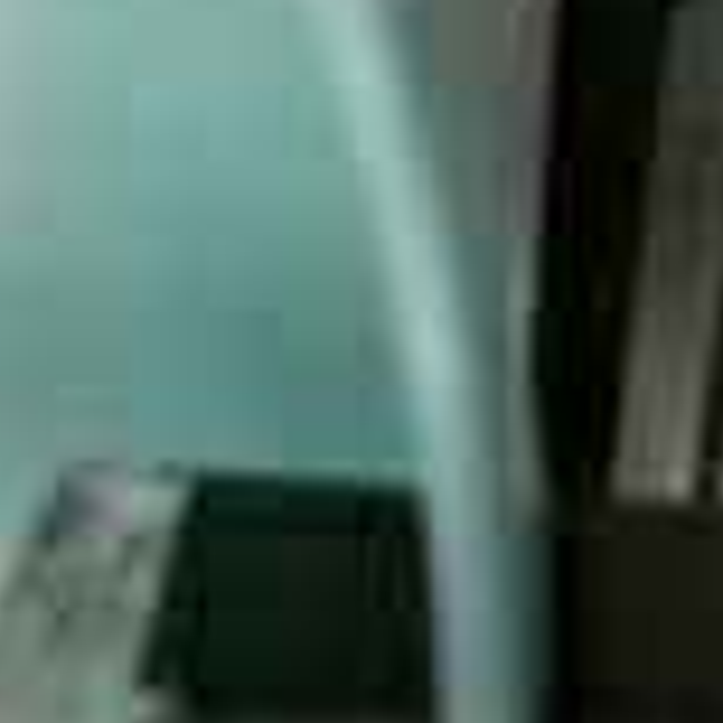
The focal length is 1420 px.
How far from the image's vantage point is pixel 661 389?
0.735 feet

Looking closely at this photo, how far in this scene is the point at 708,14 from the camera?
19.8 centimetres

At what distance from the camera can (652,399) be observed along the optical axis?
0.225 meters

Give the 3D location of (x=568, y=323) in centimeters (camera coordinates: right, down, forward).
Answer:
(3.3, -0.6, 22.6)

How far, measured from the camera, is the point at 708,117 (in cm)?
20.3

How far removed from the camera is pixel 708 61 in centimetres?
20.0

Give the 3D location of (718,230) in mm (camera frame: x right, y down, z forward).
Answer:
(53, -20, 210)

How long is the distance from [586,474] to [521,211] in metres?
0.062

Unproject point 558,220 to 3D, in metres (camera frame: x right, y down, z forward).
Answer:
(0.031, -0.022, 0.219)

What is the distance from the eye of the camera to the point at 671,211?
21.1cm

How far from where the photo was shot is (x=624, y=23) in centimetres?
20.4

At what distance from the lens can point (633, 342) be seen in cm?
22.2

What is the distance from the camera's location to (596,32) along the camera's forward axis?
20.6 cm
